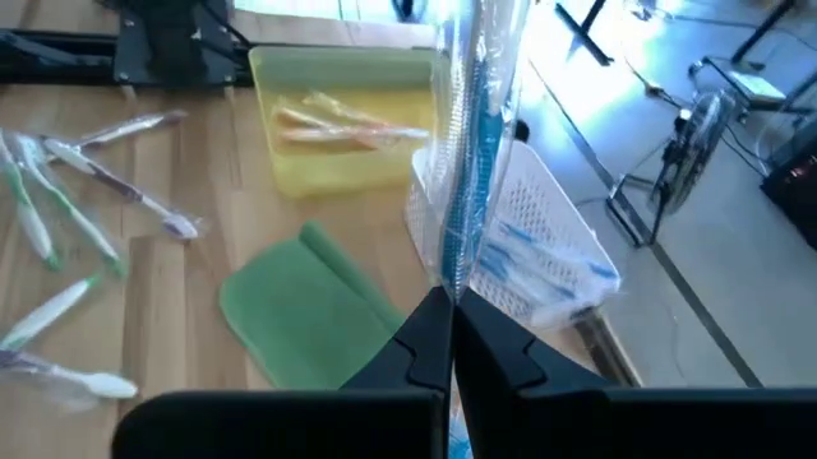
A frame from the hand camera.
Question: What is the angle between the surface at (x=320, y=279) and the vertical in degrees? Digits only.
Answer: 81

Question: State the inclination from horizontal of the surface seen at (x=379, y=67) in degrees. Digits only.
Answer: 63

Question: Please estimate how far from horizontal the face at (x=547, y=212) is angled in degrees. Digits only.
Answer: 86

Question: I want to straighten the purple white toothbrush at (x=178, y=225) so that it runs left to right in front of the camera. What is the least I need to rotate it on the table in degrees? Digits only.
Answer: 28

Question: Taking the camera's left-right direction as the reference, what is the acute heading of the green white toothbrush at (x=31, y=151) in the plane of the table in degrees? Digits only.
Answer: 45

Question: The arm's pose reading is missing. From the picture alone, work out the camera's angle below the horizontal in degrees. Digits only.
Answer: 52

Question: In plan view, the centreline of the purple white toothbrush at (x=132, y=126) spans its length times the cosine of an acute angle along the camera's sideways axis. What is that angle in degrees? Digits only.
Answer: 45

